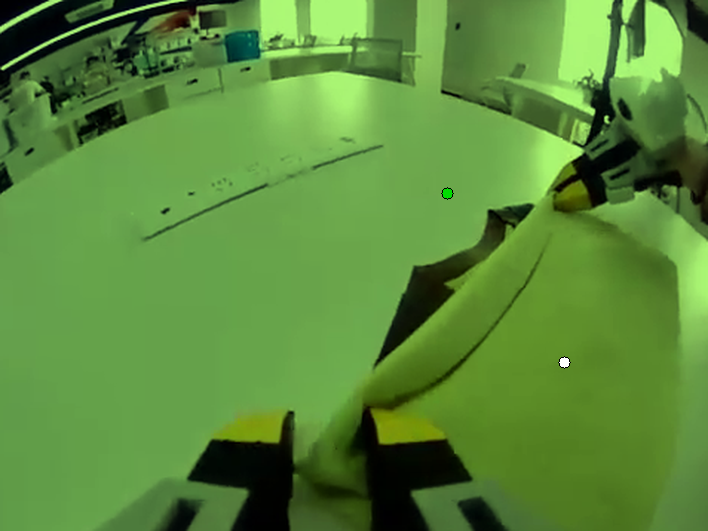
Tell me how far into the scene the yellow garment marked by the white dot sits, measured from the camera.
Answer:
The distance from the camera to the yellow garment marked by the white dot is 14.6 cm.
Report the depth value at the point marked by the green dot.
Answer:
Measured from the camera, the point marked by the green dot is 28.6 cm away.
